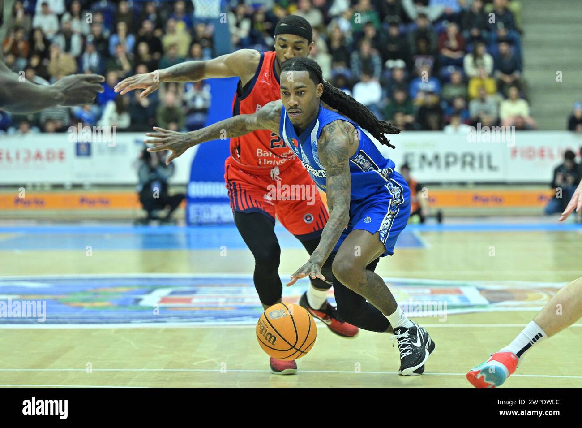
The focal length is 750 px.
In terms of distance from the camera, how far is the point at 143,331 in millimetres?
6168

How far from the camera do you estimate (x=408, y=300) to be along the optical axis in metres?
7.38

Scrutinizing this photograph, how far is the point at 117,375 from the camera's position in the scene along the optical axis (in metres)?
4.79

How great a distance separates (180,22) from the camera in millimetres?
19797

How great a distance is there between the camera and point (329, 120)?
185 inches

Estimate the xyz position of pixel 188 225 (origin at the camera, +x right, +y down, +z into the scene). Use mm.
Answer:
(-2083, 228, 15234)

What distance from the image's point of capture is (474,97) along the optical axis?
18.5 metres

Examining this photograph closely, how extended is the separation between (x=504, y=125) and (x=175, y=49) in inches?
322

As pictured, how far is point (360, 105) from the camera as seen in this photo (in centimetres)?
517

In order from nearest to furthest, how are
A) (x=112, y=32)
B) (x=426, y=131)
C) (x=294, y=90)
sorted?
(x=294, y=90) < (x=426, y=131) < (x=112, y=32)

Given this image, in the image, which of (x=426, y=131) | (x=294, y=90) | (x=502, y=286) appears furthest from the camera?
(x=426, y=131)

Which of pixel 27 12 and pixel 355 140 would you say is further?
pixel 27 12

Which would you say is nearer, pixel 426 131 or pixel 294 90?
pixel 294 90

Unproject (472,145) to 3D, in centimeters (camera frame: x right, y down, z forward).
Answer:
(398, -151, 1645)

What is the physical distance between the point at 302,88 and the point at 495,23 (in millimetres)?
17005

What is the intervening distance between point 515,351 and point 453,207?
12871 mm

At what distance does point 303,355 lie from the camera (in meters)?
5.08

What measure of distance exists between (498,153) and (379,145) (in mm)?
2900

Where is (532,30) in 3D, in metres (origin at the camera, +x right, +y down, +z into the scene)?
(7.01, -5.31, 21.69)

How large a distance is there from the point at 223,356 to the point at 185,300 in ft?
7.40

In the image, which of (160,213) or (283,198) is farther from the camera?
(160,213)

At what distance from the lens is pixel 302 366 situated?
5.15m
